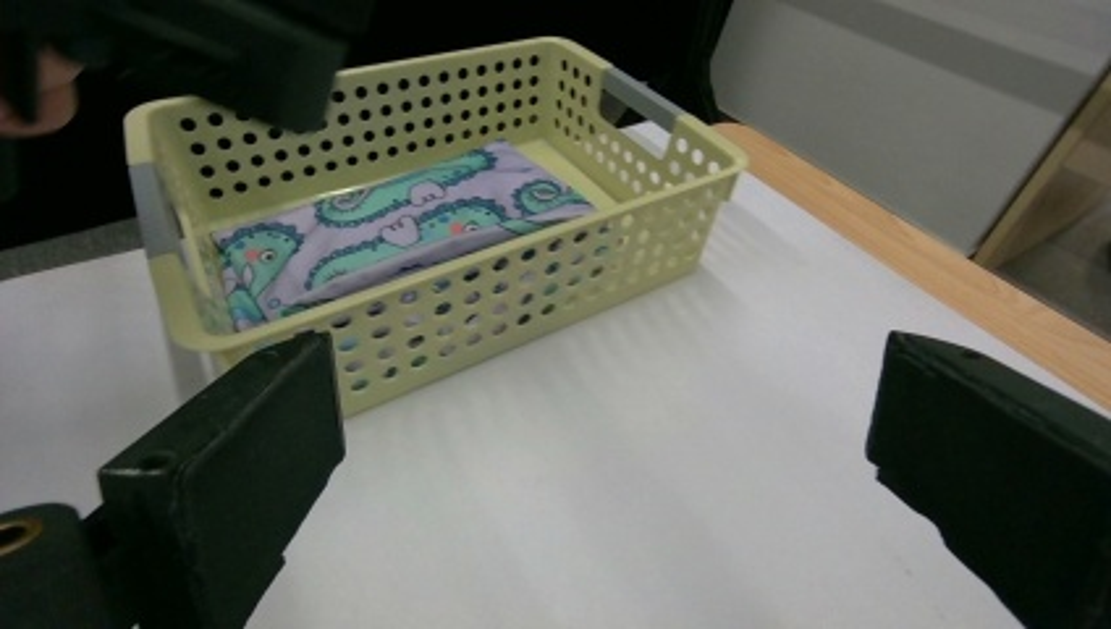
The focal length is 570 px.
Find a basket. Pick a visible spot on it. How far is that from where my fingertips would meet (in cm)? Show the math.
Where the fingertips would meet: at (599, 347), depth: about 11.2 cm
Basket: at (525, 286), depth: about 28.4 cm
Ahead = object depth - fingertip depth = 28.4 - 11.2 = 17.2 cm
Right of the fingertips: about -2.3 cm
Down from the fingertips: about -2.0 cm
Distance = sqrt(ahead^2 + right^2 + down^2) = sqrt(17.2^2 + (-2.3)^2 + (-2.0)^2) = 17.5 cm
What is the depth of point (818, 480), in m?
0.268
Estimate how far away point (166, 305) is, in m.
0.220
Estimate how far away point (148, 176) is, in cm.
27.7
